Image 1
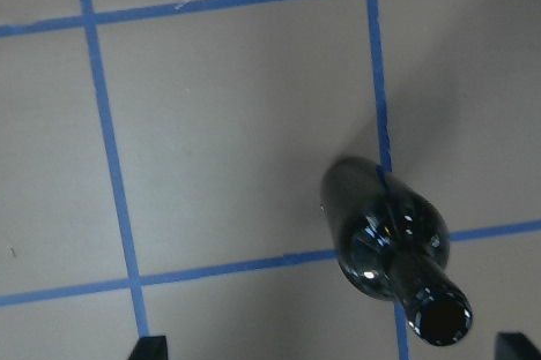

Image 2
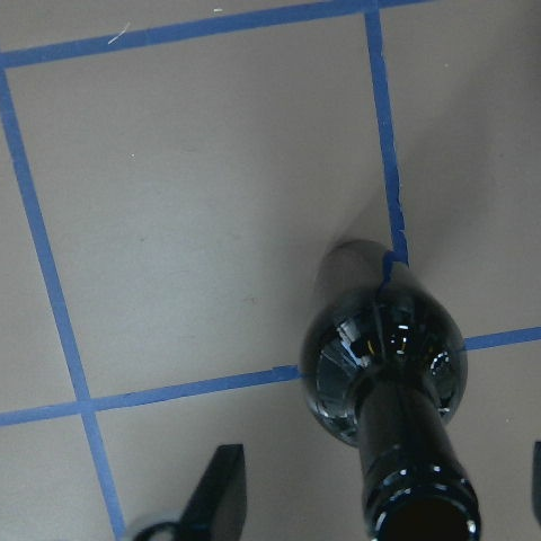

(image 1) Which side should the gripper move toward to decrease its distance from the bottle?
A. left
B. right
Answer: B.
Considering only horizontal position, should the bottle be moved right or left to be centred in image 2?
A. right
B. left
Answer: B.
